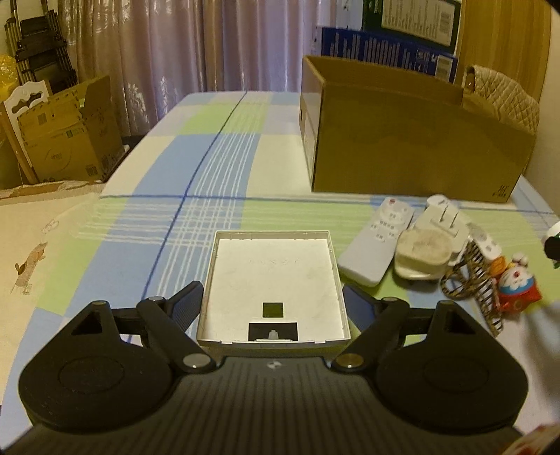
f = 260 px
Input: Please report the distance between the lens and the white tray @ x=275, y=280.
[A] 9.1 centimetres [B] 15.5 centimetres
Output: [B] 15.5 centimetres
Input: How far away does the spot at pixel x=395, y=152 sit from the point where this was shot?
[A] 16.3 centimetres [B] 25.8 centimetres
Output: [B] 25.8 centimetres
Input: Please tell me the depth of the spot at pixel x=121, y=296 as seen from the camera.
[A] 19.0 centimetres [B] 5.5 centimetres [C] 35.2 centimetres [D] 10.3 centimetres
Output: [A] 19.0 centimetres
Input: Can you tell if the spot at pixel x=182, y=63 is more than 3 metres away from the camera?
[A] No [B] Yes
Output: [A] No
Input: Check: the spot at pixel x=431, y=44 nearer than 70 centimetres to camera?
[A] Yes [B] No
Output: [A] Yes
